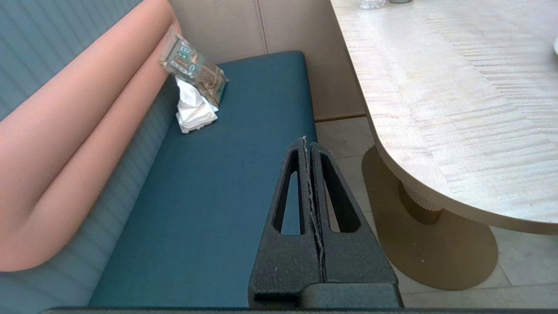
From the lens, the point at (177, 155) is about 95 centimetres away.
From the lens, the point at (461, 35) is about 56 centimetres away.
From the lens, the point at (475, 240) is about 101 centimetres away.
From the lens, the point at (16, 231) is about 49 centimetres away.
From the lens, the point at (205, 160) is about 91 centimetres away.
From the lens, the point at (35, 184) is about 52 centimetres away.
